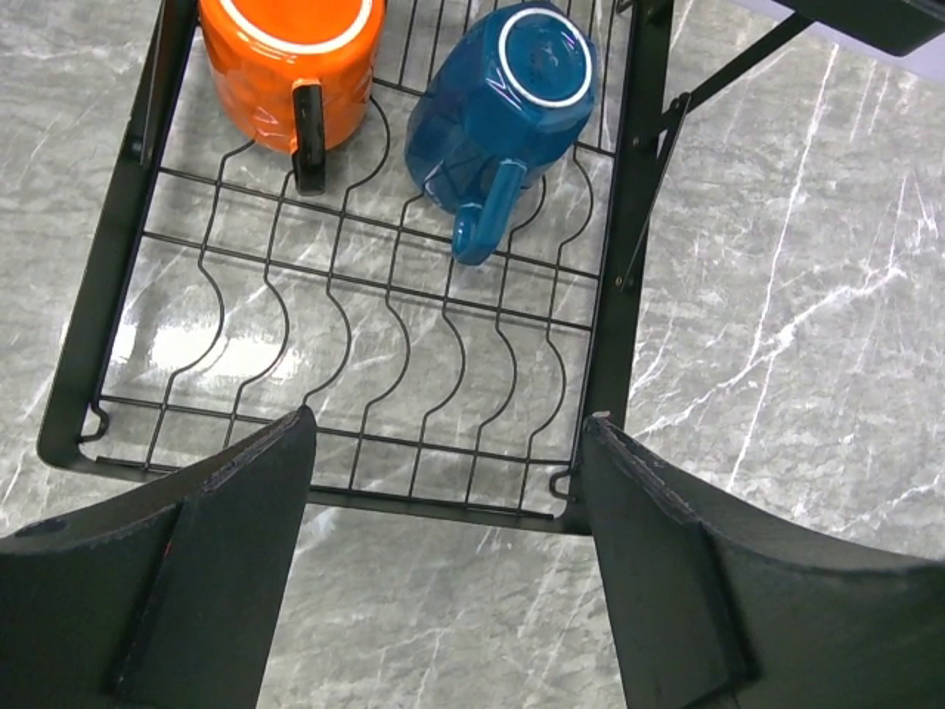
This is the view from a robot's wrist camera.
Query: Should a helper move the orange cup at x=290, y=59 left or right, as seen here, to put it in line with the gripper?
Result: right
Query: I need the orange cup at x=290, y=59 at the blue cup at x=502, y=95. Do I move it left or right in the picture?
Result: right
